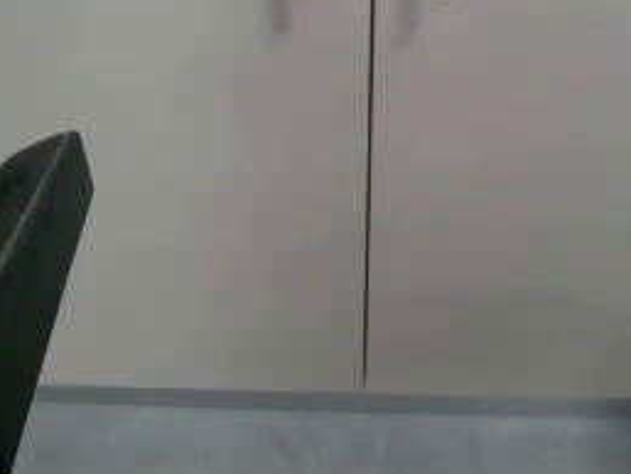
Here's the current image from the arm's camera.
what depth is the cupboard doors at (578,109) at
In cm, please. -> 53.4 cm
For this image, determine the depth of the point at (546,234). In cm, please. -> 62.7 cm
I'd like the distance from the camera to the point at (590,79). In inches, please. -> 20.3 in
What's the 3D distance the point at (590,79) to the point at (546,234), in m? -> 0.150 m
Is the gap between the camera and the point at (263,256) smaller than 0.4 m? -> no
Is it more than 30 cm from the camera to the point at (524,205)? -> yes
